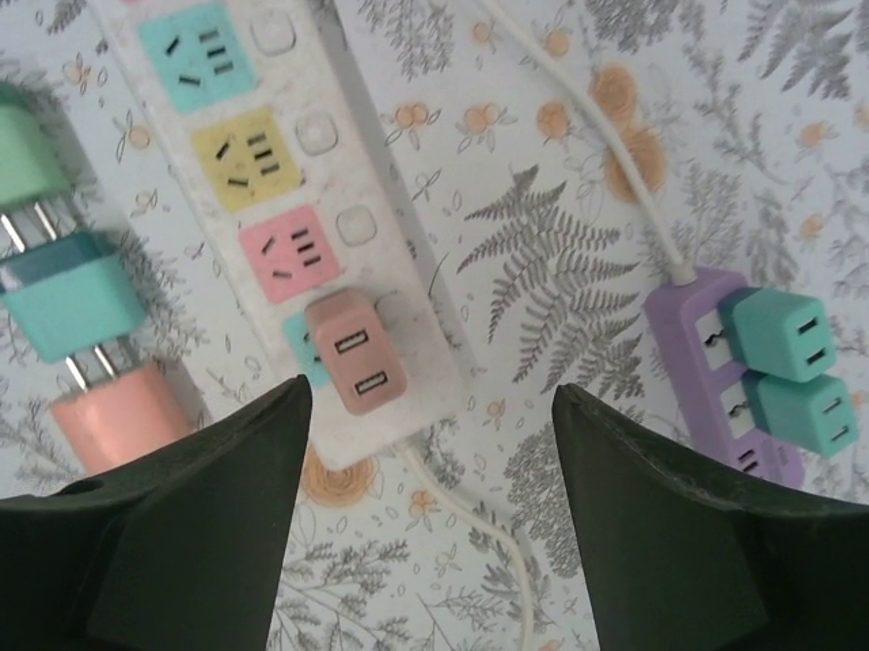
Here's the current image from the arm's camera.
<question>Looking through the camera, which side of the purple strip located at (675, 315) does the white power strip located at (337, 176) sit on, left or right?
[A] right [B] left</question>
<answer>B</answer>
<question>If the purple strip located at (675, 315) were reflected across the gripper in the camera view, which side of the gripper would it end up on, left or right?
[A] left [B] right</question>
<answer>A</answer>
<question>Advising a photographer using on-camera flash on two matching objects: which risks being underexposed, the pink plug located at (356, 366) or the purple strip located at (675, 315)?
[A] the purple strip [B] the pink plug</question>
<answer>A</answer>
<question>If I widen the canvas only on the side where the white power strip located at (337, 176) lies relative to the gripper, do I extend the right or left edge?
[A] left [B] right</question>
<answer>A</answer>
